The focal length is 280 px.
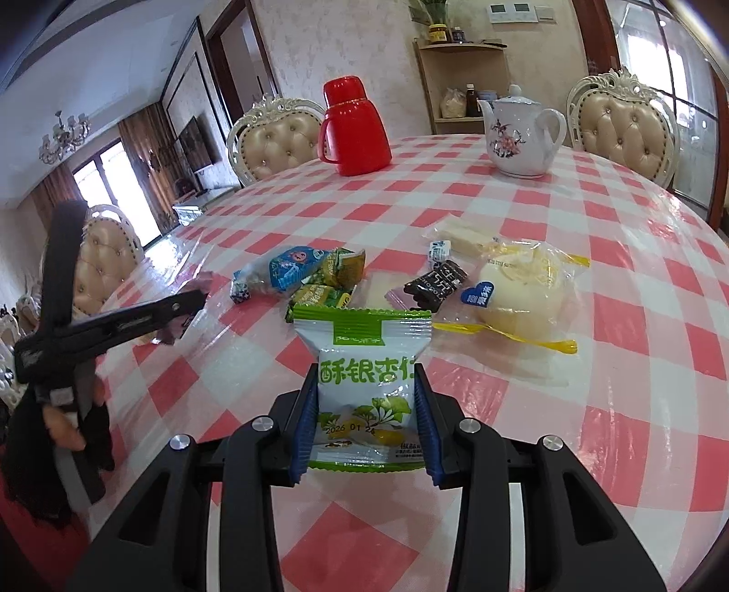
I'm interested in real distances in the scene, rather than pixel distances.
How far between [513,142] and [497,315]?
368 mm

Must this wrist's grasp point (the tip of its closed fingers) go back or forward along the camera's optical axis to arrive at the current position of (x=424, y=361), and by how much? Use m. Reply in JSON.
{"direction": "forward", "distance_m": 0.056}

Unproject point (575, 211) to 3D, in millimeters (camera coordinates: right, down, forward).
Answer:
(286, -125, 289)

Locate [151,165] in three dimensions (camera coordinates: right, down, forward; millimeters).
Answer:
(-3757, -2417, 3377)

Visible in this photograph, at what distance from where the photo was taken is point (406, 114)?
105.8cm

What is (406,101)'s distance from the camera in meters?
1.014

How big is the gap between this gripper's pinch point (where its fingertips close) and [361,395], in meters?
0.027

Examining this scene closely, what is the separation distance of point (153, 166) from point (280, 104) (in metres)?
4.272

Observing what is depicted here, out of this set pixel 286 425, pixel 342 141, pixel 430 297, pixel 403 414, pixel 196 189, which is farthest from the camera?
pixel 196 189

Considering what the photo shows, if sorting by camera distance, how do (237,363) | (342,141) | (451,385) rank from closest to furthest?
1. (451,385)
2. (237,363)
3. (342,141)

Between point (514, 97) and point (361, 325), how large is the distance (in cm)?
48.5

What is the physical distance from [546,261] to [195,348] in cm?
32.3

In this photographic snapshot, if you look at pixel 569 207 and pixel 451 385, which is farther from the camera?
pixel 569 207

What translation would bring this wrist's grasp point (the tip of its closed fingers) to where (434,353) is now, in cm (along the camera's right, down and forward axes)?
(4.6, -0.2, 5.9)

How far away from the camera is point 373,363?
0.353 ft

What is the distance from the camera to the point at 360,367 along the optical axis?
0.106 metres

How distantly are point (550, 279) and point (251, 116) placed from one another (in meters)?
1.444

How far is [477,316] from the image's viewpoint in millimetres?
173

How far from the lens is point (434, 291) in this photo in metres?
0.196

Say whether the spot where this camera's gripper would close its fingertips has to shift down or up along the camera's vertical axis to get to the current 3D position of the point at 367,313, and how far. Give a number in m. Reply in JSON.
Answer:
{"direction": "up", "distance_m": 0.032}

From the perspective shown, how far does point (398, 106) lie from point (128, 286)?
1.249m

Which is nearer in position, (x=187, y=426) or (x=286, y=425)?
(x=286, y=425)

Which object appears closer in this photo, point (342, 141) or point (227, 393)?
point (227, 393)

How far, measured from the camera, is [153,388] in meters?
0.218

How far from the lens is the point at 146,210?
351.0cm

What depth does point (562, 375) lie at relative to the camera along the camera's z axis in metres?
0.146

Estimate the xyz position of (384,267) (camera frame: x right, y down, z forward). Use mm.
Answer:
(19, -37, 283)
